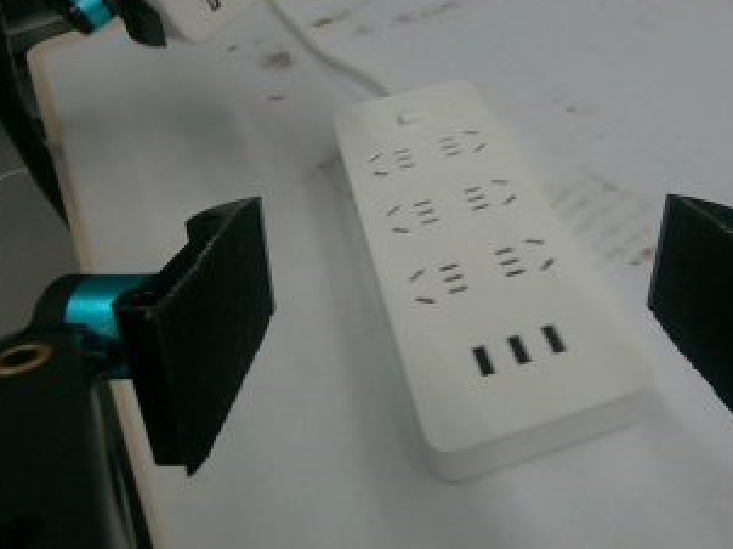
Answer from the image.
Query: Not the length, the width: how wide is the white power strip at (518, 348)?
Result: Something like 8.4 cm.
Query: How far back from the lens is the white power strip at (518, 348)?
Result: About 19.7 cm from the camera.
